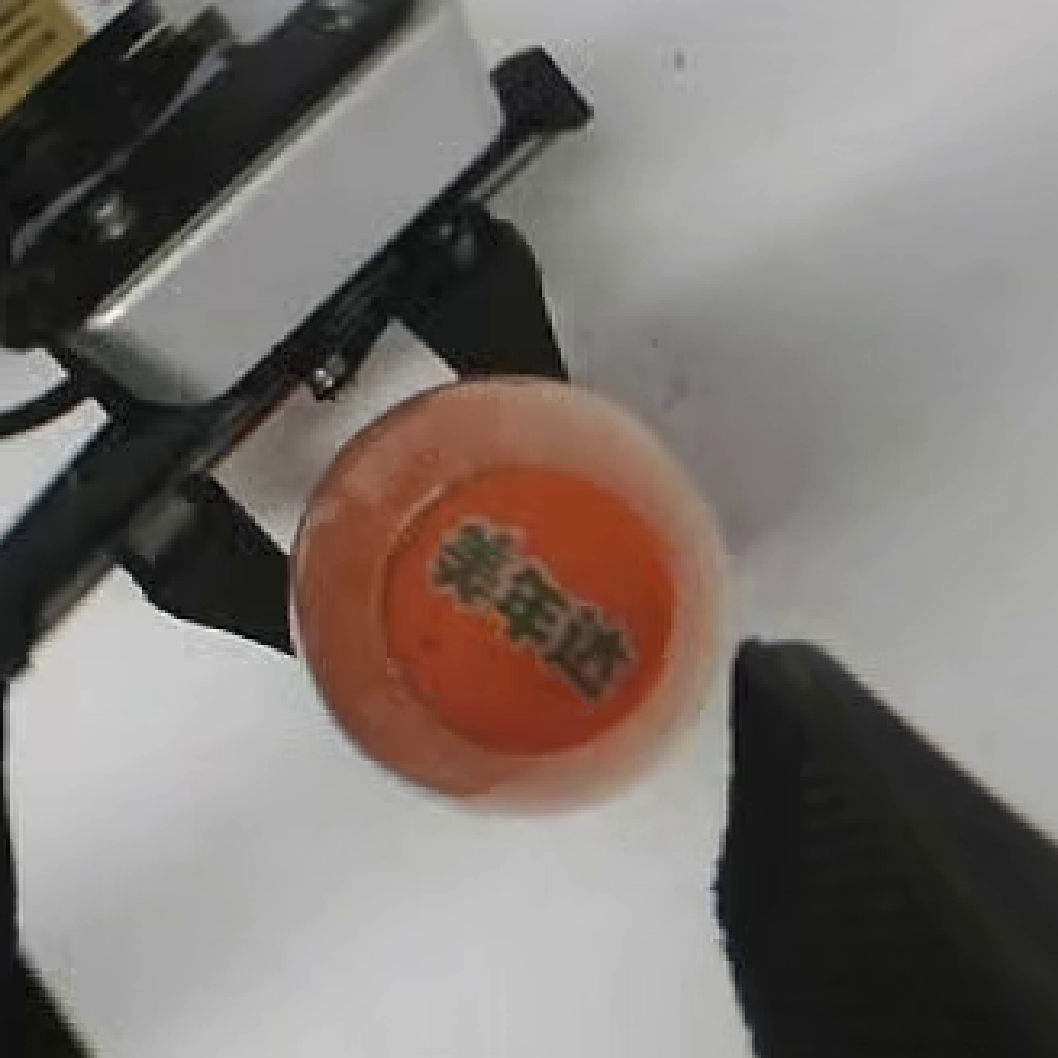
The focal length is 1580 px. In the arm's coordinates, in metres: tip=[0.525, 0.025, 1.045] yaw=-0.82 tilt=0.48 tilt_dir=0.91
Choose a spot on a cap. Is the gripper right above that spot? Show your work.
Cap: at (517, 582)
Where the gripper would land: (405, 708)
Error right in the image ≈ 0.011 m
Error up in the image ≈ 0.013 m
Image right, in the arm's axes = (cos(yaw), sin(yaw)) = (cos(-0.82), sin(-0.82)) = (0.682, -0.731)
Image up, in the arm's axes = (-sin(yaw), cos(yaw)) = (0.731, 0.682)
Move = error right × image right + error up × image up = 0.011 × (0.682, -0.731) + 0.013 × (0.731, 0.682) = (0.017, 0.001) m
New position = tip + move = (0.525, 0.025) + (0.017, 0.001) = (0.542, 0.026) m
Distance to move = √(0.017² + 0.001²) = 0.017 m
Lined up (within 0.02 m)? 0.017 < 0.02, so yes
